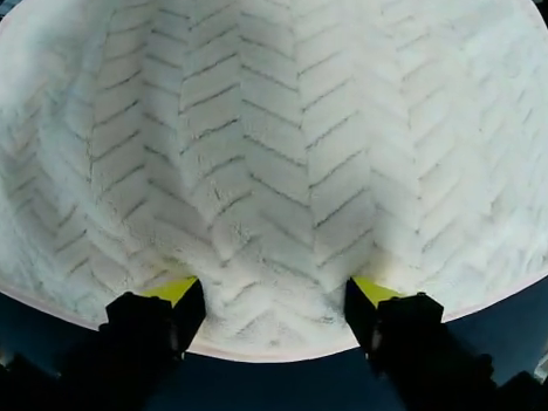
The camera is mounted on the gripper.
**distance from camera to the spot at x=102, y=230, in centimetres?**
I'd say 10.1cm.

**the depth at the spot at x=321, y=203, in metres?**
0.097m.

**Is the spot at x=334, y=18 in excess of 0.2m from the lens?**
No.

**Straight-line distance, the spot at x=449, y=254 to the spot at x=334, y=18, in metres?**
Approximately 0.131m.

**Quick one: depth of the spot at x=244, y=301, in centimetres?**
Roughly 9.8cm from the viewpoint.

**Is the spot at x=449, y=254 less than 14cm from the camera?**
Yes.

